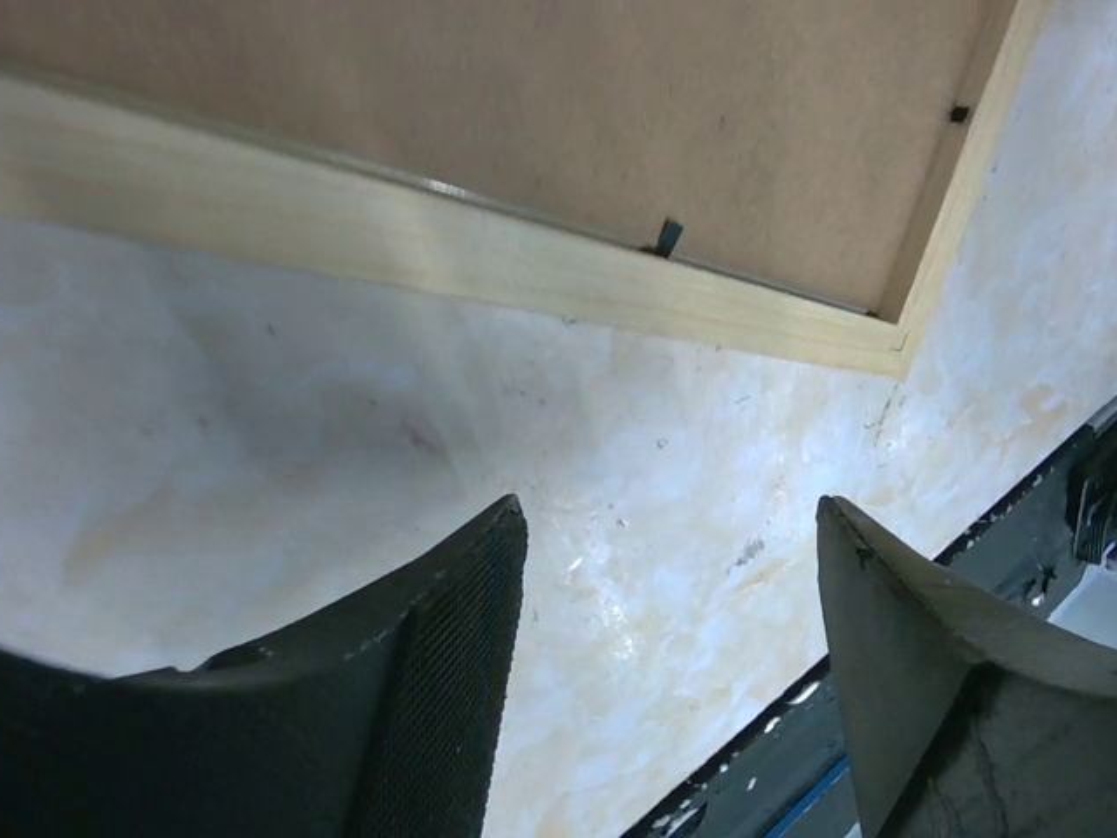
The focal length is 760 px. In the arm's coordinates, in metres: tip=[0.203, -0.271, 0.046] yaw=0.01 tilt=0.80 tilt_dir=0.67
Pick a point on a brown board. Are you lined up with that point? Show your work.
Brown board: pixel (739, 117)
Spot straight below the gripper: (578, 456)
Error right in the picture ≈ 0.038 m
Error up in the picture ≈ 0.073 m
Picture right, in the arm's axes = (cos(yaw), sin(yaw)) = (cos(0.01), sin(0.01)) = (1.000, 0.010)
Picture up, in the arm's axes = (-sin(yaw), cos(yaw)) = (-0.010, 1.000)
Move = error right × picture right + error up × picture up = 0.038 × (1.000, 0.010) + 0.073 × (-0.010, 1.000) = (0.037, 0.073) m
New position = tip + move = (0.203, -0.271) + (0.037, 0.073) = (0.240, -0.198) m
Length of the move = √(0.037² + 0.073²) = 0.082 m
Lined up (within 0.02 m)? 0.082 ≥ 0.02, so no
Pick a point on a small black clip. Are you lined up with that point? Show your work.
Small black clip: pixel (662, 248)
Spot straight below the gripper: (578, 456)
Error right in the picture ≈ 0.018 m
Error up in the picture ≈ 0.047 m
Picture right, in the arm's axes = (cos(yaw), sin(yaw)) = (cos(0.01), sin(0.01)) = (1.000, 0.010)
Picture up, in the arm's axes = (-sin(yaw), cos(yaw)) = (-0.010, 1.000)
Move = error right × picture right + error up × picture up = 0.018 × (1.000, 0.010) + 0.047 × (-0.010, 1.000) = (0.018, 0.047) m
New position = tip + move = (0.203, -0.271) + (0.018, 0.047) = (0.221, -0.224) m
Length of the move = √(0.018² + 0.047²) = 0.050 m
Lined up (within 0.02 m)? 0.050 ≥ 0.02, so no
